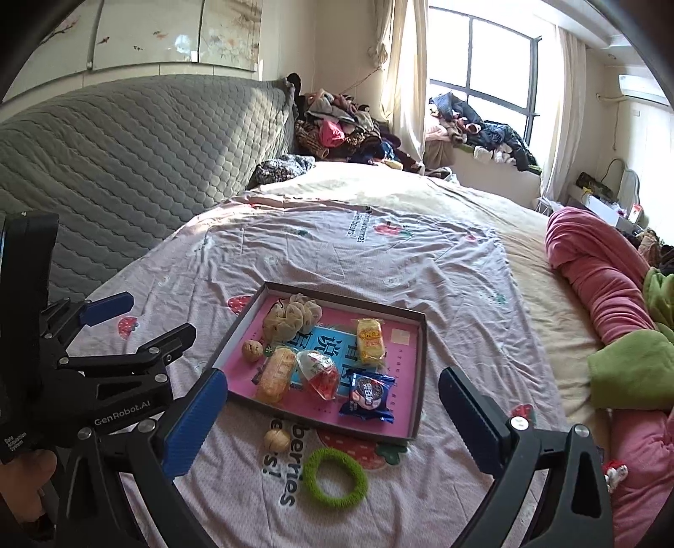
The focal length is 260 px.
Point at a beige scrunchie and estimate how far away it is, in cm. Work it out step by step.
Pixel: (291, 318)
Edge pixels: (262, 330), (317, 304)
Size in pixels = √((317 − 262)² + (330 − 304)²) = 61 px
Real size ≈ 10.1 cm
Distance = focal length × real size ÷ size in pixels = 260 × 10.1 ÷ 61 = 43.0 cm
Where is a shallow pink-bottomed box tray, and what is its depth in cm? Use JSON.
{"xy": [414, 358], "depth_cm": 39.3}
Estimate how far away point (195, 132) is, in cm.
73.9
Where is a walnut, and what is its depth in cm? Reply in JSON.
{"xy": [251, 350], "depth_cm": 36.9}
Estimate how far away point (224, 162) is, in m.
0.933
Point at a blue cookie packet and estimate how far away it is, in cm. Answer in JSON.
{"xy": [368, 394], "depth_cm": 32.0}
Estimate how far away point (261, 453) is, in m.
0.275
